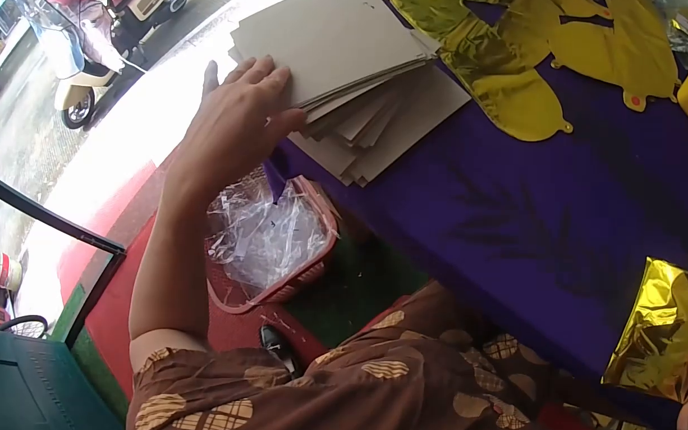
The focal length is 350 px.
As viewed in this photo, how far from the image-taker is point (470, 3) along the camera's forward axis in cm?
43.9

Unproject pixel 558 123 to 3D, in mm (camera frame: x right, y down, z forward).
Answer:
(262, -114, 355)

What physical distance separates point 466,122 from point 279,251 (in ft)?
2.464

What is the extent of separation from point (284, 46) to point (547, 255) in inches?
15.81

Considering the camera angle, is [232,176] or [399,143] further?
[399,143]

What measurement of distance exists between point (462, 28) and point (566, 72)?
0.543ft

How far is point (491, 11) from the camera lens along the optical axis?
1.413 ft

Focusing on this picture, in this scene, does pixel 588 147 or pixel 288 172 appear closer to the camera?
pixel 588 147

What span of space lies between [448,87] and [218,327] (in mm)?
1112

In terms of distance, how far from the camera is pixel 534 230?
1.079 feet

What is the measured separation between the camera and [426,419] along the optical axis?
8.64 inches

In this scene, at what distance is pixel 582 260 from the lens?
0.310 metres

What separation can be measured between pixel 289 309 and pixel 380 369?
93.8cm

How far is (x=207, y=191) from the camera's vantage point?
0.260 meters

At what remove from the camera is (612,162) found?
1.068ft

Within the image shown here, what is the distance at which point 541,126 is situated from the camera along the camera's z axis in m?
0.359

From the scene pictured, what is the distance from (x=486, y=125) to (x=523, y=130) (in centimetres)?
4.6

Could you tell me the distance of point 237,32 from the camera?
0.387m

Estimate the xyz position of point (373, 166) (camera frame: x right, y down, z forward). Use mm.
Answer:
(31, -53, 369)

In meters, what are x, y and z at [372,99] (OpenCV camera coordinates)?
(0.028, -0.124, 0.355)

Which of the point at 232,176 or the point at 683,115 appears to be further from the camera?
the point at 683,115
